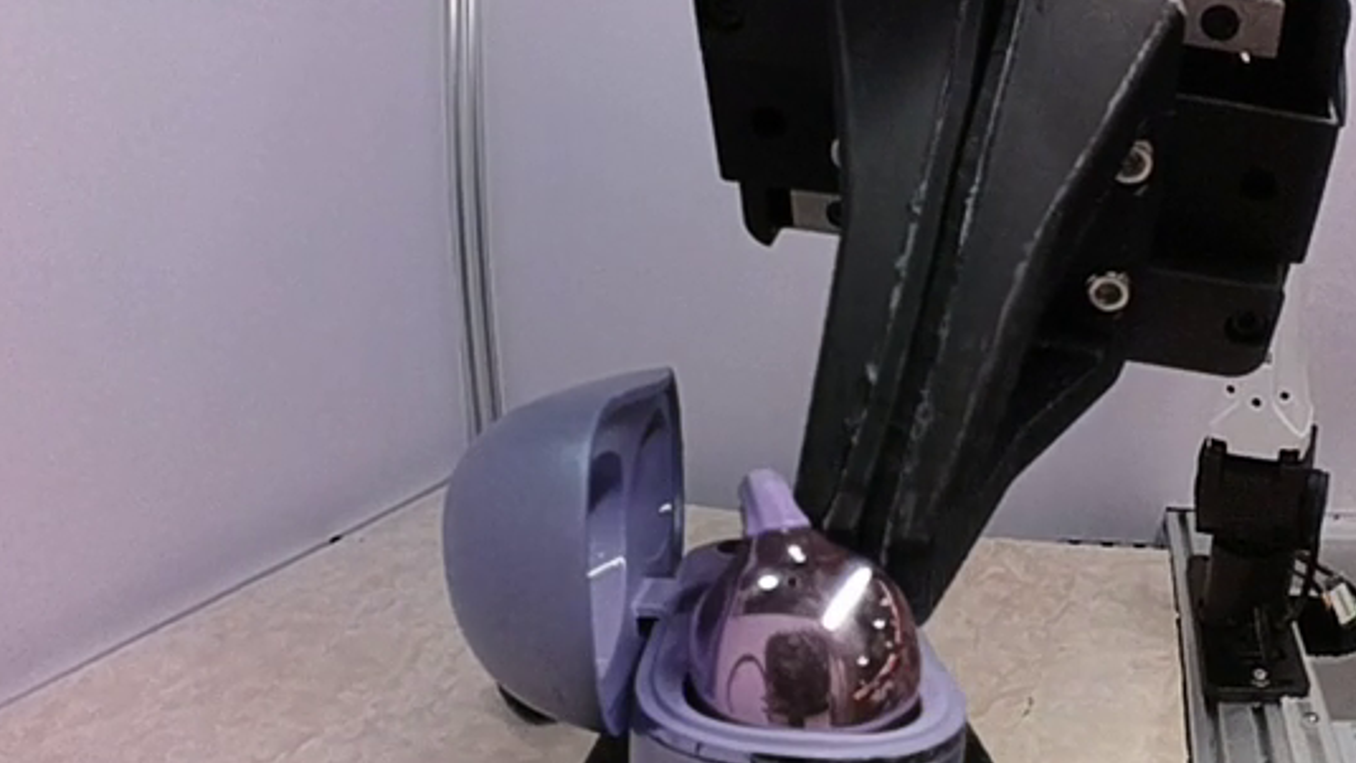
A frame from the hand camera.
the shiny silvery earbud how wide
Best guess: 0.6 inches.

Now find how far the lavender charging case at pixel [574, 584] is from the lid at pixel [561, 520].
That's roughly 0.2 inches.

